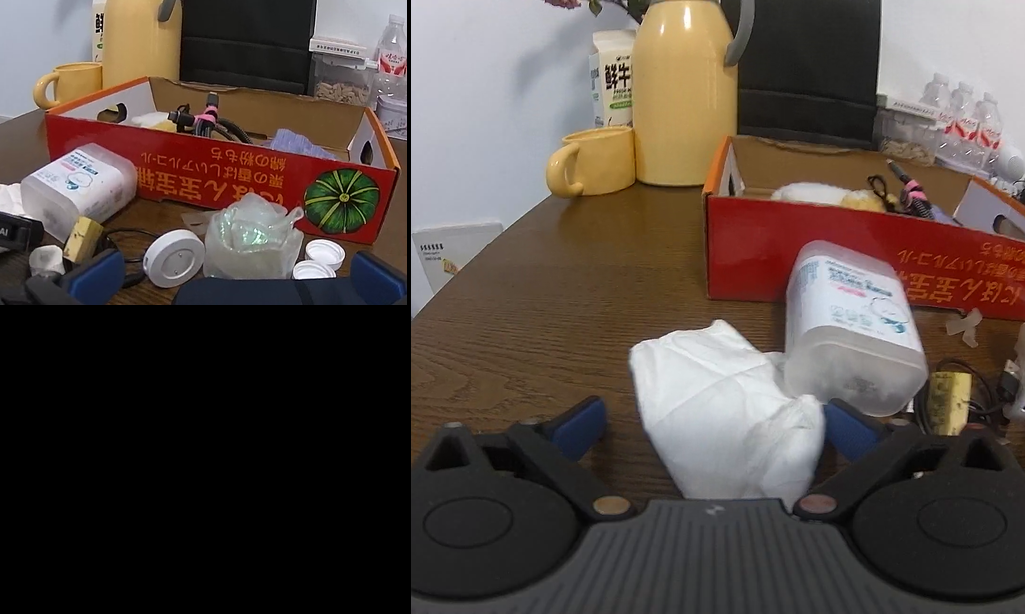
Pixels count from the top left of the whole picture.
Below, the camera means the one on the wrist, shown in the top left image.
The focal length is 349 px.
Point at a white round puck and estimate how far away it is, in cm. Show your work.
Pixel: (175, 259)
Opposite edges: (148, 278), (199, 238)
Span in the image = sqrt((199 - 148)**2 + (278 - 238)**2) = 65 px
True span ~ 4.0 cm
Depth = focal length * true span / span in the image = 349 * 4.0 / 65 = 21.5 cm
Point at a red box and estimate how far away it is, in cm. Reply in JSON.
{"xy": [219, 180], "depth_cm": 28.1}
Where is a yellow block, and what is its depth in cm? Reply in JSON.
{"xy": [84, 236], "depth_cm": 20.7}
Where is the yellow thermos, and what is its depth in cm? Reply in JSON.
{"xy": [142, 30], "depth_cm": 50.9}
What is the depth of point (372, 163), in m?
0.32
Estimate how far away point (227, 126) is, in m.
0.36
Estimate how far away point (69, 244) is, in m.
0.20
